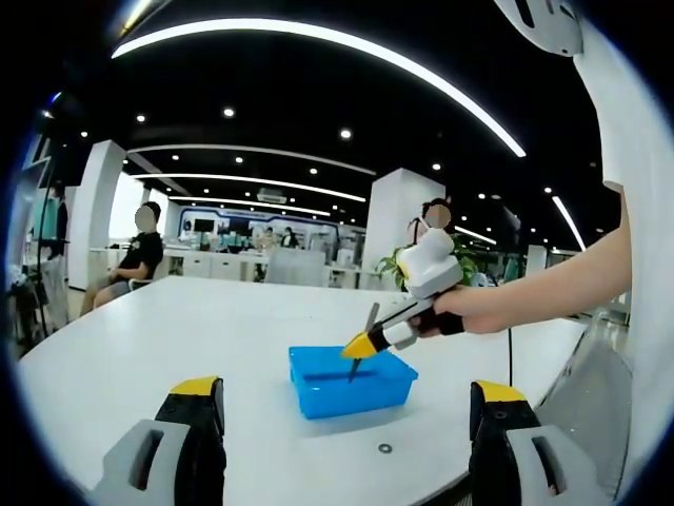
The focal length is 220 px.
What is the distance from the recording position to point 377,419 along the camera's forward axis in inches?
9.85

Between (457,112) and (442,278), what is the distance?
8.501 feet

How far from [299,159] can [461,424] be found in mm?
4253

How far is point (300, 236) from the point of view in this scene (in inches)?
193.04

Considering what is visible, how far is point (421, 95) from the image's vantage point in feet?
5.462

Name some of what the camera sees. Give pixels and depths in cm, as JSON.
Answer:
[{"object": "container", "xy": [316, 392], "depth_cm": 22.8}]

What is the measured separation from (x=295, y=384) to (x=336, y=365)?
0.092 metres

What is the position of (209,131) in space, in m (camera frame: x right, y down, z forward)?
(-2.191, -2.232, 2.391)

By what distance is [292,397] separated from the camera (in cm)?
27.4

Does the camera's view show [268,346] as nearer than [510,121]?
Yes

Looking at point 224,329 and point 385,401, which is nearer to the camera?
point 385,401

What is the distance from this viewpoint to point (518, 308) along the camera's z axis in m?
0.191

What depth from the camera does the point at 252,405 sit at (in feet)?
0.772

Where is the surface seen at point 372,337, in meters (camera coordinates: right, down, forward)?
(0.027, 0.077, 0.263)

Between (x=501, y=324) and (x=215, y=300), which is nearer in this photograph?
(x=501, y=324)

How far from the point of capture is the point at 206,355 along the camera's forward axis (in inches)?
12.74

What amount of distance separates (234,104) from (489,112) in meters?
2.850

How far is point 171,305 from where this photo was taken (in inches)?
20.05
